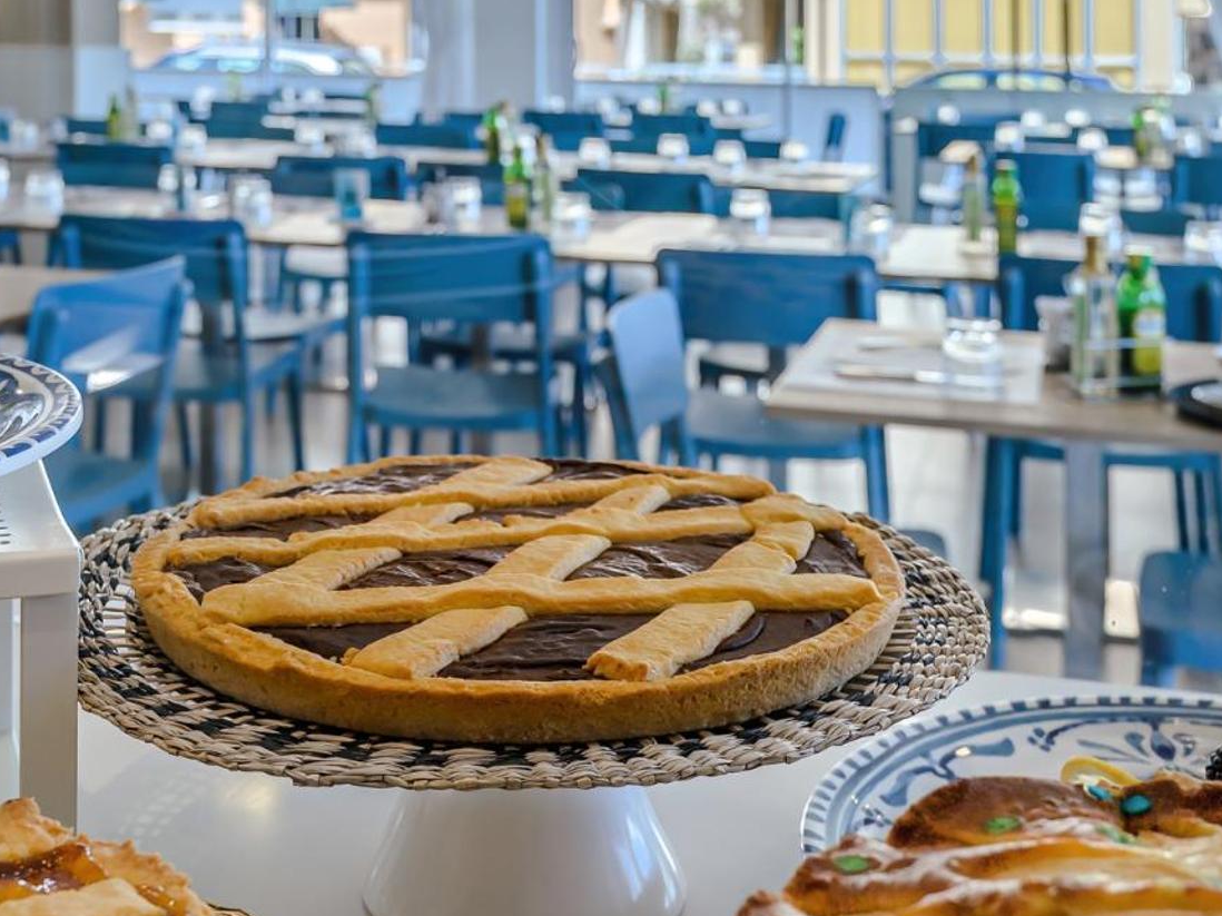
- pixel (35, 573)–the black and white woven placemat at (336, 755) distance: 14.2 cm
- the black and white woven placemat at (336, 755) depth: 104.4 cm
- the chocolate lattice tart at (518, 599) distance from lens: 119.0 cm
- line length pixel (543, 817) to the chocolate lattice tart at (518, 599): 9.6 cm
